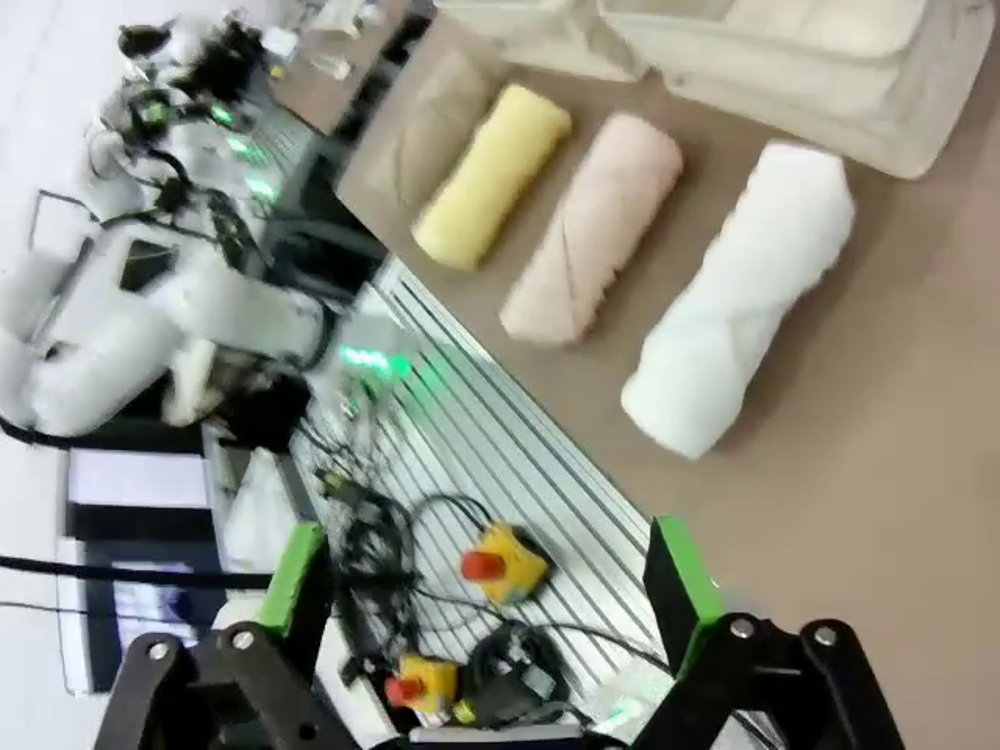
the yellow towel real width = 7.1 cm
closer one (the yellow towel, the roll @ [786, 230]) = the roll
